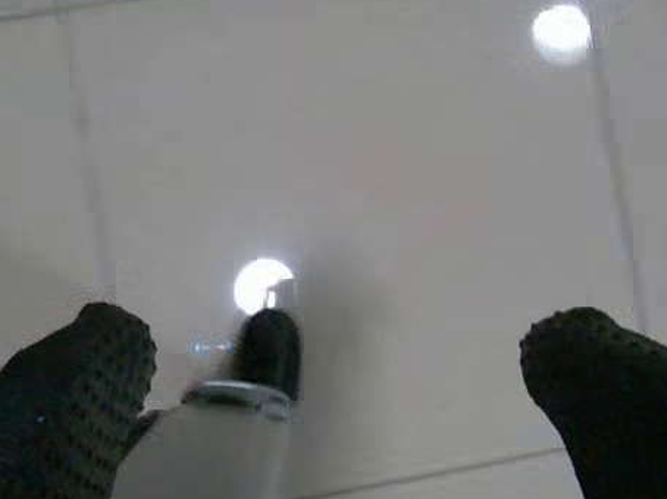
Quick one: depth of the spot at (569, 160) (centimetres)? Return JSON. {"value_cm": 62.5}
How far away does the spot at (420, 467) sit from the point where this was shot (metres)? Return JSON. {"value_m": 0.598}
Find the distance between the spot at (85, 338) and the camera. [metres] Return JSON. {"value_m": 0.082}
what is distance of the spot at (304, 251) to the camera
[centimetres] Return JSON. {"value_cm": 60.4}
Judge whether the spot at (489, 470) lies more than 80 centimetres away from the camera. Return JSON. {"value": false}
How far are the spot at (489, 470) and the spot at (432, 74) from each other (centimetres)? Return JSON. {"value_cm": 40.4}
